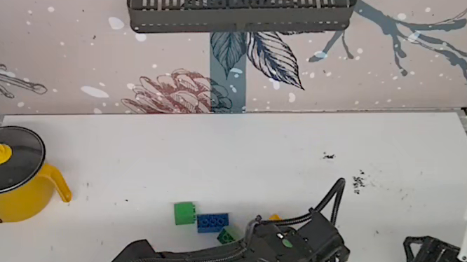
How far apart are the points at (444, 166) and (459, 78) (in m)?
0.226
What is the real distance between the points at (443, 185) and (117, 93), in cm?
77.1
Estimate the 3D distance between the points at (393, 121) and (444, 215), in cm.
28.3
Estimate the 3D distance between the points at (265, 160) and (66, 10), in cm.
53.7
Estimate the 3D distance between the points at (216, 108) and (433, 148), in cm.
52.1
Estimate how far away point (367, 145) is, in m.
1.186
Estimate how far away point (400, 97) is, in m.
1.239
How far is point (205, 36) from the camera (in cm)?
111.8
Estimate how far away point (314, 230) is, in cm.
75.0
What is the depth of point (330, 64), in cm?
117.3
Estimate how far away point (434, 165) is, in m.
1.149
